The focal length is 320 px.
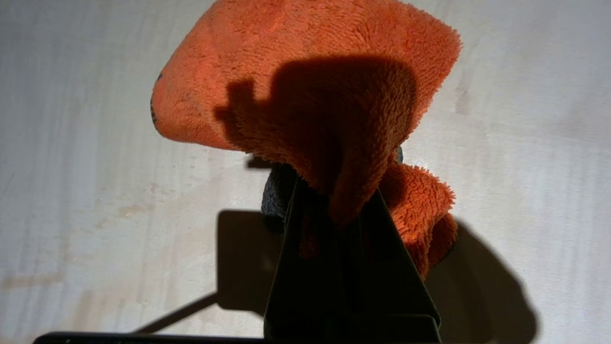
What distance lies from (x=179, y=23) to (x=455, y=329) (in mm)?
204

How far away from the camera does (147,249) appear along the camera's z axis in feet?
0.527

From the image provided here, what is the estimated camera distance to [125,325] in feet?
0.533

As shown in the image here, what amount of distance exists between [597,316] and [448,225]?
97 millimetres

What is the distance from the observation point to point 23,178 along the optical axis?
0.162 meters

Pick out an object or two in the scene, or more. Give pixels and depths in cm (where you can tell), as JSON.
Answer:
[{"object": "orange-red fuzzy cloth", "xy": [305, 70]}, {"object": "pale wood-grain tabletop", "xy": [66, 143], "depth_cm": 16.1}]

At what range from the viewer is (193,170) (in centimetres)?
15.8

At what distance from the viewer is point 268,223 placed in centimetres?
15.8

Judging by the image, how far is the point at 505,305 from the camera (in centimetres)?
15.5

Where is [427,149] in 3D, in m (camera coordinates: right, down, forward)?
(0.059, -0.011, 0.154)

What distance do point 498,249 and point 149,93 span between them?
0.189 metres

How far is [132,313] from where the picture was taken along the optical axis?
0.162 m

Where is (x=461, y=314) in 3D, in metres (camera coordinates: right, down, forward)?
(0.077, 0.071, 0.156)

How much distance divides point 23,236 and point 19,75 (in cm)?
8.2

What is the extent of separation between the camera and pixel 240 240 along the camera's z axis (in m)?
0.159
